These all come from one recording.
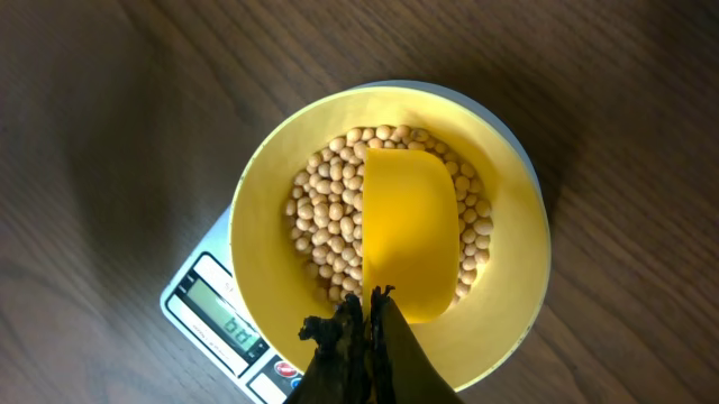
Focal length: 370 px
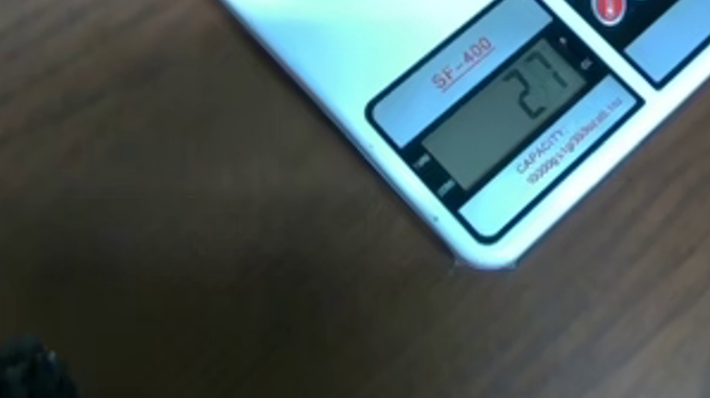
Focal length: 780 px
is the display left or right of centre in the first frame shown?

Left.

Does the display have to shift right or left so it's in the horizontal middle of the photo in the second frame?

Left.

